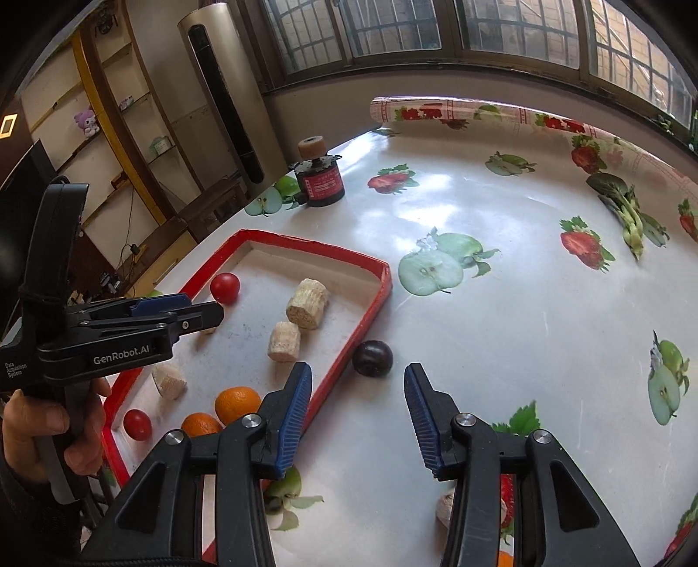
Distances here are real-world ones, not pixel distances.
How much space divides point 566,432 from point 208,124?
7.500 feet

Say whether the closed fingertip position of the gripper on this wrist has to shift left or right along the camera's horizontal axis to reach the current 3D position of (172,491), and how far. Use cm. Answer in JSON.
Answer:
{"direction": "left", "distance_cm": 4.8}

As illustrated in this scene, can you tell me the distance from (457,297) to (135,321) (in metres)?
0.232

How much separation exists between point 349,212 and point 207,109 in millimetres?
1976

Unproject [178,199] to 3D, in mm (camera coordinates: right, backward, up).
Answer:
(-1328, -1587, 759)

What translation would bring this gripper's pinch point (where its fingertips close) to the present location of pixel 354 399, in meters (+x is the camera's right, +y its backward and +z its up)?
(-0.002, -0.051, -0.033)

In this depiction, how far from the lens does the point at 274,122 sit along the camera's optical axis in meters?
1.678

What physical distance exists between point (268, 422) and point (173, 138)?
205.3cm

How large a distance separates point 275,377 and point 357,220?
202 mm

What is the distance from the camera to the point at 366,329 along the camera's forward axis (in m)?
0.198

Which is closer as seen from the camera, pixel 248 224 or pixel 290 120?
pixel 248 224

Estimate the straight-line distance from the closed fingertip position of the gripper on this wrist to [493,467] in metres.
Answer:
0.083

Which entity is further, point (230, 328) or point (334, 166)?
point (334, 166)

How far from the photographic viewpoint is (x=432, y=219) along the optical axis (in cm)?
28.1

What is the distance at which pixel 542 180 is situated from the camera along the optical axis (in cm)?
29.8

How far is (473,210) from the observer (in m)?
0.278

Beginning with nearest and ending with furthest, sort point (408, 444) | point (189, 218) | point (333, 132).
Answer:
point (408, 444) → point (189, 218) → point (333, 132)

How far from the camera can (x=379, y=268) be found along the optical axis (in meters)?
0.217

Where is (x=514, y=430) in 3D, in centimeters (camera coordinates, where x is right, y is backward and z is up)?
(10.4, -13.9, -8.6)

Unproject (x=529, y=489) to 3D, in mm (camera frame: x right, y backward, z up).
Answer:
(49, -49, -53)

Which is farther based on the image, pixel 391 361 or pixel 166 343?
pixel 391 361

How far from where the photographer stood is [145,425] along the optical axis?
6.76 inches

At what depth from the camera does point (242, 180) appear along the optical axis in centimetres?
173.9

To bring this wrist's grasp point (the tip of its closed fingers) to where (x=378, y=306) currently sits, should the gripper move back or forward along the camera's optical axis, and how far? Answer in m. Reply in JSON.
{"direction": "forward", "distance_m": 0.072}

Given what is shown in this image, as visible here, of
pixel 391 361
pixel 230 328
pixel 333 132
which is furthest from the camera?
pixel 333 132

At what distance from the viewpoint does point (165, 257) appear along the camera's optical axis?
1.395m

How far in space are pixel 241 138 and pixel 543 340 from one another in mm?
1949
